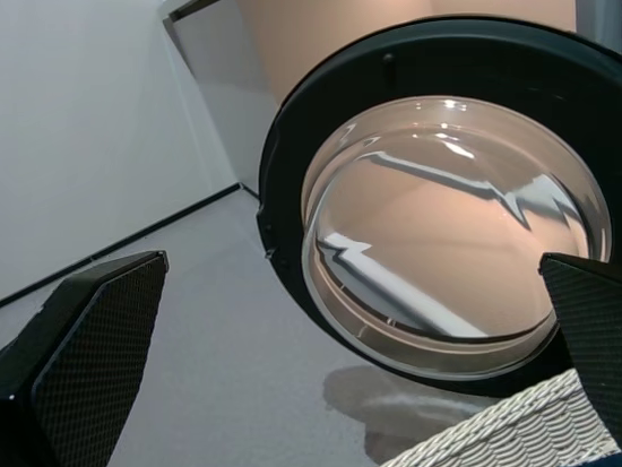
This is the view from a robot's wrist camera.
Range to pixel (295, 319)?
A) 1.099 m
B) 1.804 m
A)
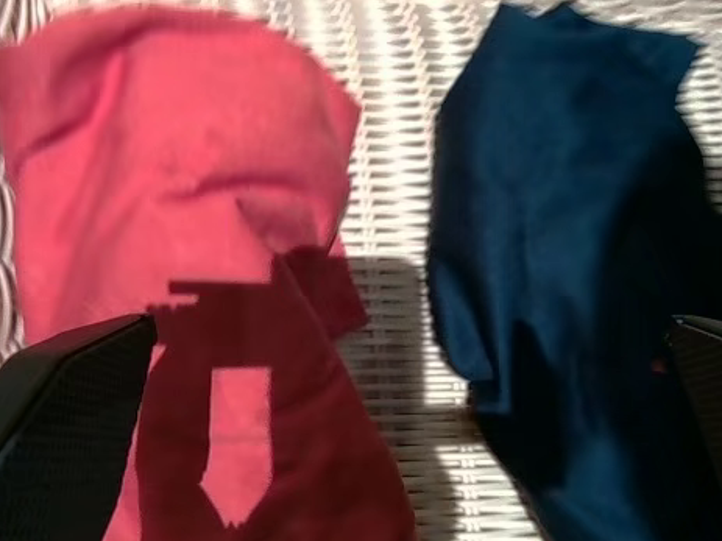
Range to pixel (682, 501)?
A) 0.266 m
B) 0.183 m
B)
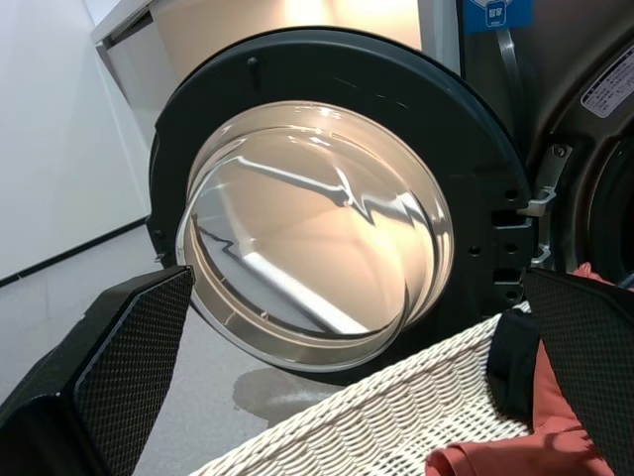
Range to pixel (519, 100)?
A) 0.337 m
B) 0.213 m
A)
